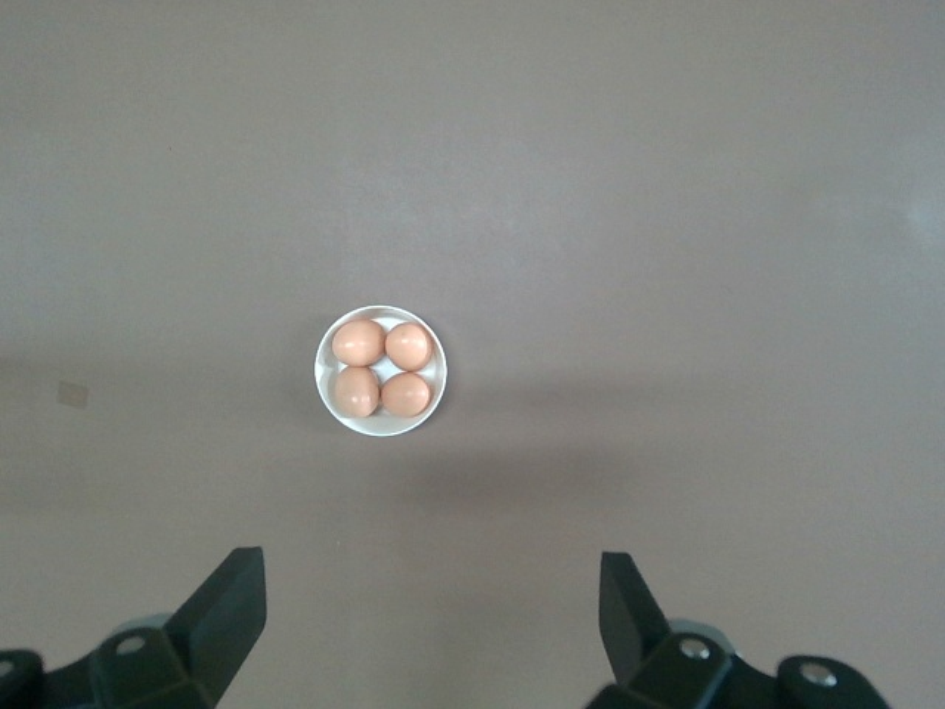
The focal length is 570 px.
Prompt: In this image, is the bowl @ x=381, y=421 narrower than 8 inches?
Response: Yes.

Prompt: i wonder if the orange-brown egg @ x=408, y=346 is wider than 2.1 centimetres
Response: Yes.

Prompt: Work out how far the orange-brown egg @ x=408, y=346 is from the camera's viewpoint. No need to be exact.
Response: 20 inches.

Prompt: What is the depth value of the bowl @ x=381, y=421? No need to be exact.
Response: 21 inches.

